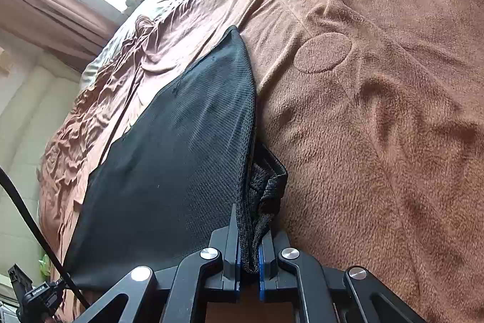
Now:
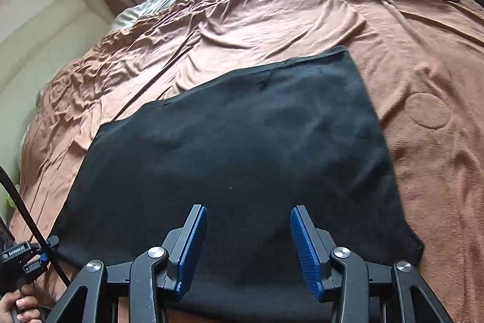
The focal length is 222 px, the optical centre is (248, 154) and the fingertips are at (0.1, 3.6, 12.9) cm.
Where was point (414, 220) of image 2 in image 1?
[312, 186]
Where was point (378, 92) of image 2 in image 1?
[268, 59]
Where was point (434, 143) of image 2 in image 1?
[329, 86]
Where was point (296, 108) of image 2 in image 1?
[196, 100]
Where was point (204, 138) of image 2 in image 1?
[146, 154]
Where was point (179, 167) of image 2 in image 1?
[134, 184]
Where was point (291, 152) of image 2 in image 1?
[192, 140]
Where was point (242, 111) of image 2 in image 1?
[165, 121]
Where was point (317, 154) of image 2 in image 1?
[207, 134]
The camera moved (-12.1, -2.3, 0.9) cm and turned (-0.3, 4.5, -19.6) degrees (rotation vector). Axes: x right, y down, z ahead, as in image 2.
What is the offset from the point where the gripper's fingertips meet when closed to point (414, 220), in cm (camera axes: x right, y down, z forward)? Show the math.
Same point in image 1: (312, 186)
Lens distortion: too large to triangulate
Estimated depth ~ 14.6 cm
Right of the camera ~ 14.5 cm
Down from the camera ~ 5.8 cm
From the fingertips = (right, down, depth) - fingertips = (14.5, 5.8, 14.6) - (0.1, 3.6, 12.9) = (14.4, 2.2, 1.7) cm
Between the fingers? no
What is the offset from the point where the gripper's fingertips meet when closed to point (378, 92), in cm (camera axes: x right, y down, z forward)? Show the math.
Same point in image 1: (268, 59)
Lens distortion: too large to triangulate
Estimated depth ~ 23.3 cm
Right of the camera ~ 16.3 cm
Down from the camera ~ -7.7 cm
From the fingertips = (right, down, depth) - fingertips = (16.3, -7.7, 23.3) - (0.1, 3.6, 12.9) = (16.2, -11.3, 10.4) cm
Between the fingers? no
